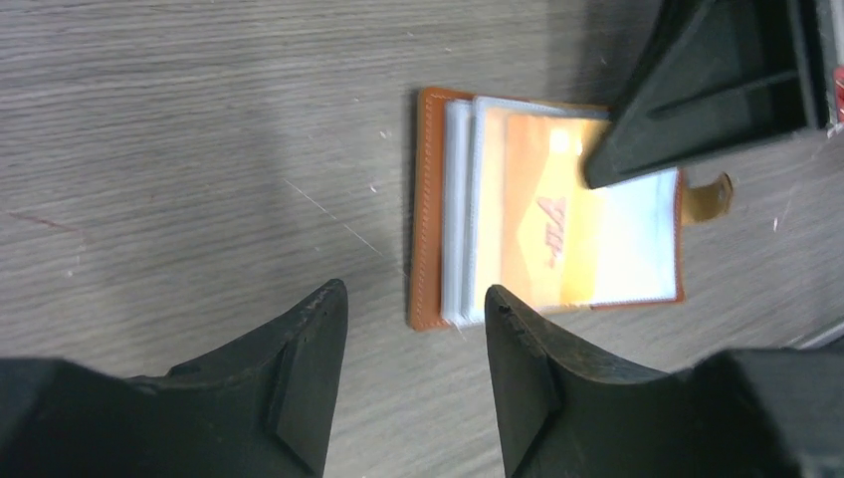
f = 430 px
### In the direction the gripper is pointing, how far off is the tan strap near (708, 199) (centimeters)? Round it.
approximately 8 cm

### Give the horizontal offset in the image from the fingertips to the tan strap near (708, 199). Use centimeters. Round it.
16 cm to the right

